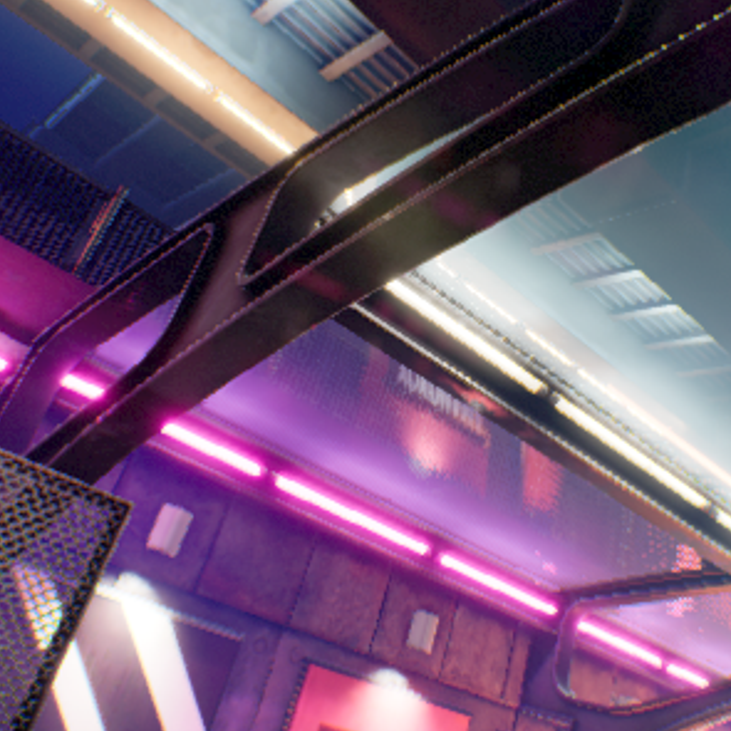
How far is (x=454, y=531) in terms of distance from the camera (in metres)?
10.8

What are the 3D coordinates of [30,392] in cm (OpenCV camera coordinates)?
(-263, 17, 664)

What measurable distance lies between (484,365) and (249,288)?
2246mm

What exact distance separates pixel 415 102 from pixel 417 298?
157cm

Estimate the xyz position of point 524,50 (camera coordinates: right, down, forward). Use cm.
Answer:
(68, -135, 321)

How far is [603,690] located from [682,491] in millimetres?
6840

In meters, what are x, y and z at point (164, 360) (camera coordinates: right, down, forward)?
(-1.11, -0.06, 4.62)

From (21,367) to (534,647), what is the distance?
23.6 feet

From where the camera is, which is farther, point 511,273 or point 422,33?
point 511,273

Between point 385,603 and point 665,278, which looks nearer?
point 385,603

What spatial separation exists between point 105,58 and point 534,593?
1586 centimetres

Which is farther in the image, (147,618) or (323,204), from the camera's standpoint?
(147,618)

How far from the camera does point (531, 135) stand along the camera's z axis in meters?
2.72

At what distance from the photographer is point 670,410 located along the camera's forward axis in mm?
22930

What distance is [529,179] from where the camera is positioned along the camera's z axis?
291cm

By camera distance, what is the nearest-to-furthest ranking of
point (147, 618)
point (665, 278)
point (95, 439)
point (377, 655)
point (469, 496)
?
point (95, 439) < point (147, 618) < point (377, 655) < point (469, 496) < point (665, 278)

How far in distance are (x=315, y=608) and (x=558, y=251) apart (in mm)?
13105

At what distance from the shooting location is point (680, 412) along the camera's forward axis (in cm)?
2325

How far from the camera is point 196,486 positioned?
861 cm

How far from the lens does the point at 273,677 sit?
901cm

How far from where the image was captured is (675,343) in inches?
854

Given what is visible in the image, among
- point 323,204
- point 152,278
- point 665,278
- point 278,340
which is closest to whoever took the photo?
point 278,340

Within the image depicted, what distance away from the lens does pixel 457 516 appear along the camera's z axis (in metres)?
10.9
